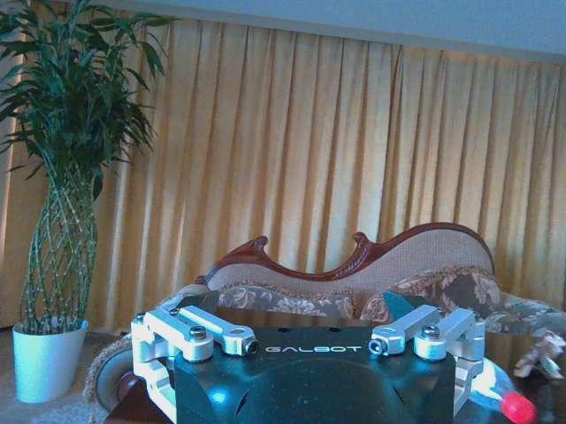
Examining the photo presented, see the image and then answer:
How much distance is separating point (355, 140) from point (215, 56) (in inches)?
46.42

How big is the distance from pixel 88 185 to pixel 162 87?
0.992m

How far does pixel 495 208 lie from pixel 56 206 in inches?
114.07

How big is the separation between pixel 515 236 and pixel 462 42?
1.461m

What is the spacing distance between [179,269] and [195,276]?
0.411 ft

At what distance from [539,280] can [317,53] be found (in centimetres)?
239.3

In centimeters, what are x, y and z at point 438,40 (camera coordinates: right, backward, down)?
(105.1, -235.4, -119.8)

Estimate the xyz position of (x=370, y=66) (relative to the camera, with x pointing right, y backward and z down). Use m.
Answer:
(0.631, -2.541, -1.093)

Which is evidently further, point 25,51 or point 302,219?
point 302,219

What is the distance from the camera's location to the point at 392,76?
2551mm

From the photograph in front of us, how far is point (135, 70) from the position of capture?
2.454 meters

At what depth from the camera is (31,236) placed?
236.6cm

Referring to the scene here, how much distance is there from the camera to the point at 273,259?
2526 millimetres

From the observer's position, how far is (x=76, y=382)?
1.879m

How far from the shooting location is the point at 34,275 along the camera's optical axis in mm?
1718

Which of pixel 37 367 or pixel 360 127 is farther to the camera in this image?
pixel 360 127

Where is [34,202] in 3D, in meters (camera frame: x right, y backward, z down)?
(-1.751, -2.412, -0.088)

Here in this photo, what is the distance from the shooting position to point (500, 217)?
2638 mm

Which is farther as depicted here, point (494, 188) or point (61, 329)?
point (494, 188)

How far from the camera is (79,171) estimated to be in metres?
1.789

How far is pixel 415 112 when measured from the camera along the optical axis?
2.578 meters
